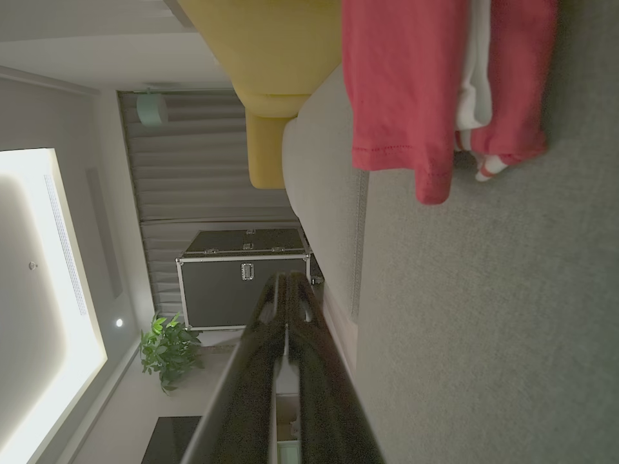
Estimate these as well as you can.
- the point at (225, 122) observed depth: 11.3 feet
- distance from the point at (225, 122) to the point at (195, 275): 5.7 feet
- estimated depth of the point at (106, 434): 8.3 feet
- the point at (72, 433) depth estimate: 8.1 feet
